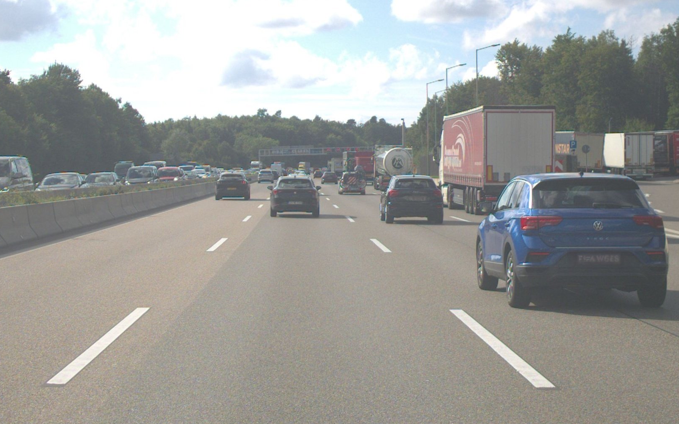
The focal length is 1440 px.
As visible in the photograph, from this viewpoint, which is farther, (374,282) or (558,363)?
(374,282)

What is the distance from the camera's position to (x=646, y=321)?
588 inches

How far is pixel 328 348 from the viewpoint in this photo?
41.6 feet

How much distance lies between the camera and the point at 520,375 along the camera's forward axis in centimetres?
1118

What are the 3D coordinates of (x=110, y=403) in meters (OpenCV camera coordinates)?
(-1.53, 1.27, 9.64)

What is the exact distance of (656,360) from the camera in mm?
12022

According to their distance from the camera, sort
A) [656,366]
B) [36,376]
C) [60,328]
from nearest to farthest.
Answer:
1. [36,376]
2. [656,366]
3. [60,328]

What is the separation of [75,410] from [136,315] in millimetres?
6126

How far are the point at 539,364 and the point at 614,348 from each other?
1314mm

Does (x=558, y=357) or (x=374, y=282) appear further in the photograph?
(x=374, y=282)

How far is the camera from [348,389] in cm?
1032

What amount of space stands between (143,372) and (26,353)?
146 centimetres

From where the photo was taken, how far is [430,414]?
912 cm

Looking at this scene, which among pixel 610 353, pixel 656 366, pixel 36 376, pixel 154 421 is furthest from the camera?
pixel 610 353

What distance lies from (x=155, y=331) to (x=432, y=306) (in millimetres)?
3958

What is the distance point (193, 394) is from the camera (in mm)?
9935

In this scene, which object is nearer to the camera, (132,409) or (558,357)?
(132,409)

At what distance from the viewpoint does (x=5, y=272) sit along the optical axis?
867 inches

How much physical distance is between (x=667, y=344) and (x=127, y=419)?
19.8ft

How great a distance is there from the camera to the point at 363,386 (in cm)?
1041

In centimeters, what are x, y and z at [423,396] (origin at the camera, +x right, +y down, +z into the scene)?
(57, 126, 986)

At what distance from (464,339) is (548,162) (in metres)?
37.2

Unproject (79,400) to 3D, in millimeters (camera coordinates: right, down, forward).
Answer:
(-1760, 1267, 9742)
